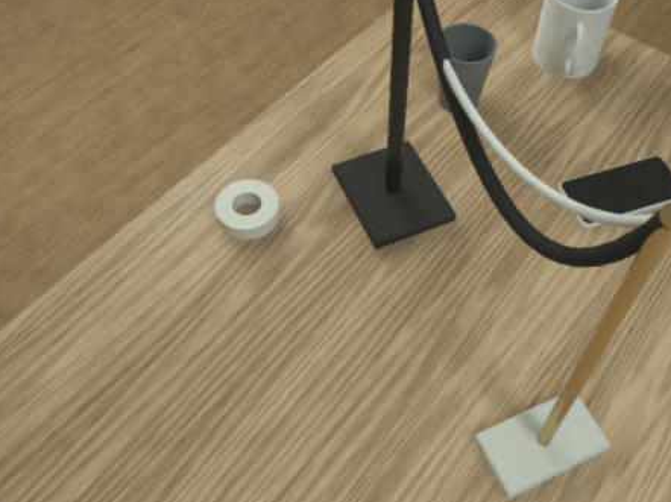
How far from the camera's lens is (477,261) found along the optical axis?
2.602ft

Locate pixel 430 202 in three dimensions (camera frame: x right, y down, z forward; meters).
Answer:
(0.106, -0.054, 0.821)

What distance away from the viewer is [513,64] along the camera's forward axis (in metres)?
0.967

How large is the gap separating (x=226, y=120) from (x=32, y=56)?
2.170 ft

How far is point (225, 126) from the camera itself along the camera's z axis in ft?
6.964

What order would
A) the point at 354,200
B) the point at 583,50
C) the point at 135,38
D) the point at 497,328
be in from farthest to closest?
the point at 135,38 > the point at 583,50 > the point at 354,200 > the point at 497,328

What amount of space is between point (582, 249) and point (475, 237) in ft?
1.090

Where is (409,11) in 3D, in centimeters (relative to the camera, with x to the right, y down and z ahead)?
(6.3, -20.5, 62.3)

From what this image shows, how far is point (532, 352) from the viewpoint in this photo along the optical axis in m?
0.730

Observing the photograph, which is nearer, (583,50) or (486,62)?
(486,62)

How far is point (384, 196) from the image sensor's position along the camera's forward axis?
0.828 m

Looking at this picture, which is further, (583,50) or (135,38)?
(135,38)

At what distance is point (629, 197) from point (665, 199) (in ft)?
0.139

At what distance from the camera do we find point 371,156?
2.825 feet

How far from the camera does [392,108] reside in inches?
28.36

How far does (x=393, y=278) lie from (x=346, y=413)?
15.7 cm

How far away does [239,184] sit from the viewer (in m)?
0.837
